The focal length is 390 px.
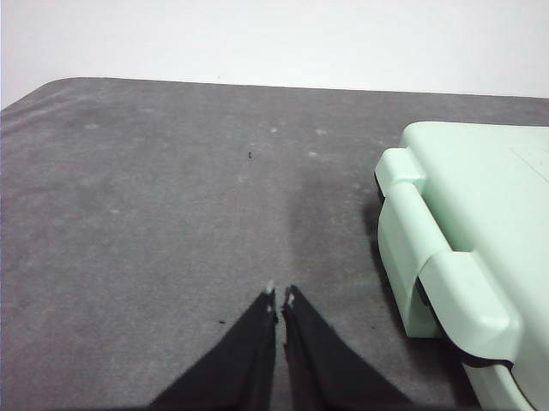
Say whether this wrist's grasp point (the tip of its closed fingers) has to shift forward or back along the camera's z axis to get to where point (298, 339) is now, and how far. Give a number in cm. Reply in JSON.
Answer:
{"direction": "back", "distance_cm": 3.5}

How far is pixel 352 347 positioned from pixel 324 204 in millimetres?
161

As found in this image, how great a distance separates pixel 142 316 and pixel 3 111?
17.41 inches

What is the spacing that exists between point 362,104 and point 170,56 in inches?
12.91

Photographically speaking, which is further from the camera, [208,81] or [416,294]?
[208,81]

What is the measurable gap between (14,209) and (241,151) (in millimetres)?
231

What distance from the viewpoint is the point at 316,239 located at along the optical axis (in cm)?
33.0

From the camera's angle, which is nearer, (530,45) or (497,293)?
(497,293)

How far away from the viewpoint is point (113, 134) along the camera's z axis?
48.2 centimetres

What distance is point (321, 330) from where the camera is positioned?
91 millimetres

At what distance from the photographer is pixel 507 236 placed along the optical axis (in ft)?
0.66

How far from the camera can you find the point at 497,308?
16.9 centimetres

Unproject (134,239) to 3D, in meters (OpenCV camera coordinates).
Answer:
(-0.119, 0.027, 0.318)

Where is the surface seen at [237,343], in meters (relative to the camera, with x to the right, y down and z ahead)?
(-0.010, 0.030, 0.086)

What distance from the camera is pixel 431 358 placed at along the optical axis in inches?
9.37

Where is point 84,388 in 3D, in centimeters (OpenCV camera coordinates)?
(-10.6, 9.9, 21.2)

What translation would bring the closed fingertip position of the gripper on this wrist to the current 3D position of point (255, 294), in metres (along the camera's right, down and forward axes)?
(-0.019, 0.033, 0.151)

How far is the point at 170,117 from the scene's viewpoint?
538 millimetres

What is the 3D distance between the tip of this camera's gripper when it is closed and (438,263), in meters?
0.11

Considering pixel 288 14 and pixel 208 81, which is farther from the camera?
pixel 208 81

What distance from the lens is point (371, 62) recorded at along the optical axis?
67.1 cm

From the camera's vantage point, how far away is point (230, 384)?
7.1 centimetres

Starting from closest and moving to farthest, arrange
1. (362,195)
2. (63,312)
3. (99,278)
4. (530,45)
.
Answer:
(63,312) → (99,278) → (362,195) → (530,45)

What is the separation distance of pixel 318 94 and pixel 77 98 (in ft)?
1.23

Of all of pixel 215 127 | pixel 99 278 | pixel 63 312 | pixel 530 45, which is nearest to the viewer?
pixel 63 312

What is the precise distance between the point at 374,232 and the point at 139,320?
0.20 meters

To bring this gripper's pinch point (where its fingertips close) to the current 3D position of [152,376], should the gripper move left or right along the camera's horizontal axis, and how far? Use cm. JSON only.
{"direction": "left", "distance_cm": 7.3}
